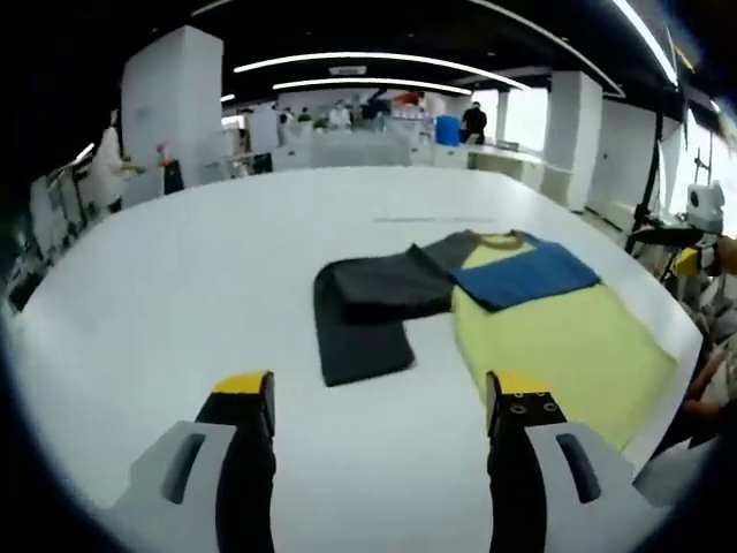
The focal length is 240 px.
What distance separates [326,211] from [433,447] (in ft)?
1.663

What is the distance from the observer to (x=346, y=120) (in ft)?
16.111

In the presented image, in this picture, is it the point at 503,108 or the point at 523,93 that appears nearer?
the point at 523,93

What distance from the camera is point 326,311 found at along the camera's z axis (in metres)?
0.285

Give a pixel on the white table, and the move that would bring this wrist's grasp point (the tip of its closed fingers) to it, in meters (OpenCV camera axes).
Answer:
(207, 277), offset (-0.295, -0.043, 0.226)

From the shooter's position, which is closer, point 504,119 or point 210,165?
point 210,165

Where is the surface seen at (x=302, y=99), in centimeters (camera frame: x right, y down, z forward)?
(-186.3, -420.1, 463.9)

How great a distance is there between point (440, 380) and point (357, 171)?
875 millimetres

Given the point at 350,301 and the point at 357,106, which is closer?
the point at 350,301

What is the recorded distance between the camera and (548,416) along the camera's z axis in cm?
6.0

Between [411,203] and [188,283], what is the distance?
0.522 meters

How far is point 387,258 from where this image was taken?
373 mm

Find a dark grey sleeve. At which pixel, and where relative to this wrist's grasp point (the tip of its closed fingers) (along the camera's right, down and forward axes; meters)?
(369, 305), offset (-0.009, -0.012, 0.160)

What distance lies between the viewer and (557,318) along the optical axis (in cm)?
27.0

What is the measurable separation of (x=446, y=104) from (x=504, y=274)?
6300mm

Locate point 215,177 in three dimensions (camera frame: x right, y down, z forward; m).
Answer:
(-1.771, -1.029, 2.080)

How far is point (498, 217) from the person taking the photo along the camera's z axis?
544 millimetres

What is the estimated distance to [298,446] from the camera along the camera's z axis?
156 millimetres

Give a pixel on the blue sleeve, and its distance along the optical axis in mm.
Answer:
[530, 277], 333 mm

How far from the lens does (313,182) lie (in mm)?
774
